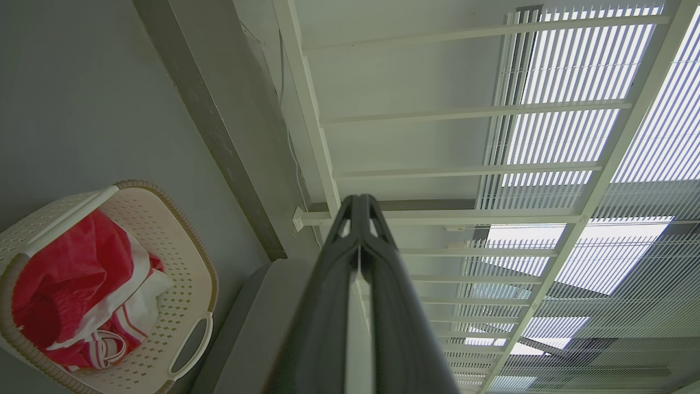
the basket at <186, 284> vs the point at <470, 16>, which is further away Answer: the point at <470, 16>
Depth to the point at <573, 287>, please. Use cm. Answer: 132.8 centimeters
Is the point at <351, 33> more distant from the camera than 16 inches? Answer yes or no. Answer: yes
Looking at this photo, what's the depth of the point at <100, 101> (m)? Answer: 0.426 meters
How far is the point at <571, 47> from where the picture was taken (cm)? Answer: 71.6 centimeters
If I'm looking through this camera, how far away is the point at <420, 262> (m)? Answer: 1.293 meters
